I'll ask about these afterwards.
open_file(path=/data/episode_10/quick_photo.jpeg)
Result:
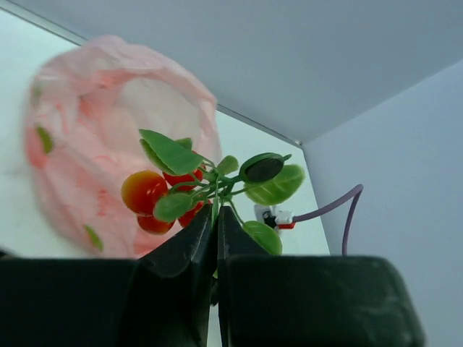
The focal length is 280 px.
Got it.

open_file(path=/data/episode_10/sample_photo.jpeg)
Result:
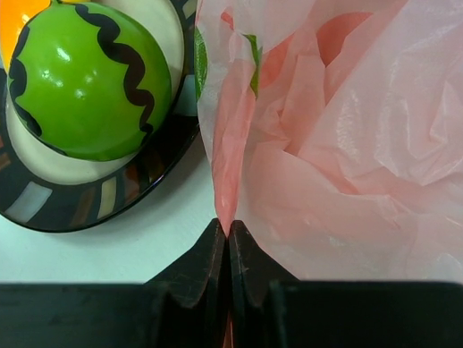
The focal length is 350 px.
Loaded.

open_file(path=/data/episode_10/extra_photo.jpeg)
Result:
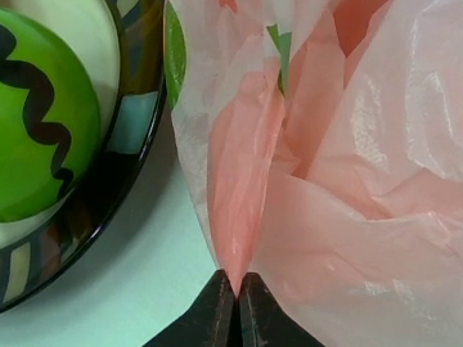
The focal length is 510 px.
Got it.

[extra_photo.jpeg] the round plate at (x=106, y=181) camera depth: 8.2 inches
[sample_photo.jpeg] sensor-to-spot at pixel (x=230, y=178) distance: 5.4 inches
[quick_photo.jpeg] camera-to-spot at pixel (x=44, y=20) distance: 20.6 inches
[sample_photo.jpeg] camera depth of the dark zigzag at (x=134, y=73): 6.4 inches
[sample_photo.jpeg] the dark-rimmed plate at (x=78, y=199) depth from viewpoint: 8.7 inches
